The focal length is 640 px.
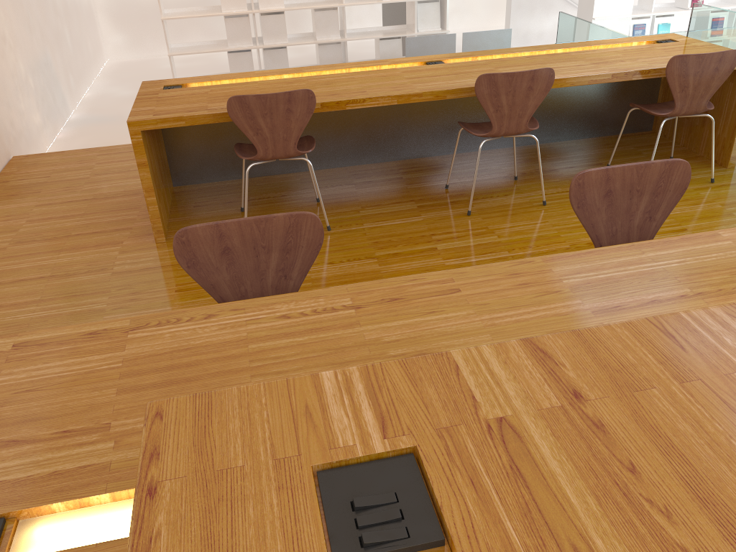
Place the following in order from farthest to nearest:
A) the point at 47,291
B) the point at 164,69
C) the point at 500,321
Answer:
the point at 164,69, the point at 47,291, the point at 500,321

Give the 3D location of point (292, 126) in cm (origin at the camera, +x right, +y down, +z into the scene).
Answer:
(-34, -67, 286)

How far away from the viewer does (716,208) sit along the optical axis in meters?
3.17

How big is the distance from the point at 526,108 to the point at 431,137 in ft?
3.16

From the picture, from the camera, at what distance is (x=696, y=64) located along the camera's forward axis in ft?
10.1

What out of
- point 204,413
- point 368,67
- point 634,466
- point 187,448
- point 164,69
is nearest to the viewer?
point 634,466

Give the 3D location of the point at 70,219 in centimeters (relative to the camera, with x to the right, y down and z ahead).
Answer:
(-158, -30, 338)

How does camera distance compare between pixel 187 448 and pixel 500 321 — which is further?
pixel 500 321

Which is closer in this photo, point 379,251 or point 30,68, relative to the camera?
point 379,251

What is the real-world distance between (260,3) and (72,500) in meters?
6.07

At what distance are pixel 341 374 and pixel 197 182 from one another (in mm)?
3310

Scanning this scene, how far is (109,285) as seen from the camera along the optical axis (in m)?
2.77

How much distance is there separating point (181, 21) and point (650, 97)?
7.96 m

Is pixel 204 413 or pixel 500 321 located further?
pixel 500 321

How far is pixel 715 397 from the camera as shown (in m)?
0.59

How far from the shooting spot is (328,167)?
3.86m

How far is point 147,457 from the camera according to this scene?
56 centimetres

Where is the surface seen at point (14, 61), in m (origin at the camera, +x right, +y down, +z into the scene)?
(-3.16, -1.92, 5.70)

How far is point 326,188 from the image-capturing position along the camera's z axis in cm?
360

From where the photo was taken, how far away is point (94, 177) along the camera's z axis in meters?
4.79

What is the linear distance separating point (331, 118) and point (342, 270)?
1.29 metres

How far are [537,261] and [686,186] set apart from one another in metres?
0.68

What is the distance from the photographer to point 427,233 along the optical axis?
3.06 metres
